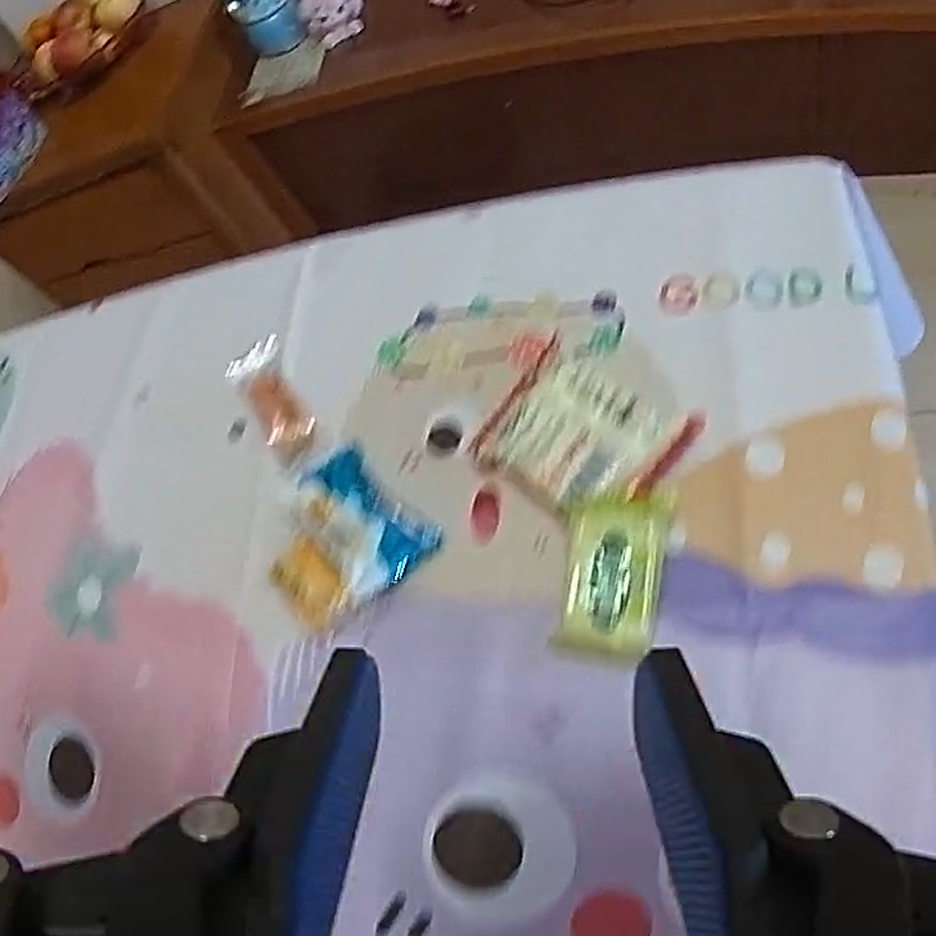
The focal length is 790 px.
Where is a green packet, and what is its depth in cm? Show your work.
Pixel: (612, 534)
Edge pixels: (603, 652), (622, 499)
Size in pixels = √((622 - 603)² + (652 - 499)²) = 154 px
Actual size ≈ 6.2 cm
Distance = focal length · actual size / size in pixels = 790 · 6.2 / 154 = 31.8 cm
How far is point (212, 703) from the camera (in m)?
0.362
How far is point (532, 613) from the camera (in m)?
0.336
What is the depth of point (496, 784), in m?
0.311
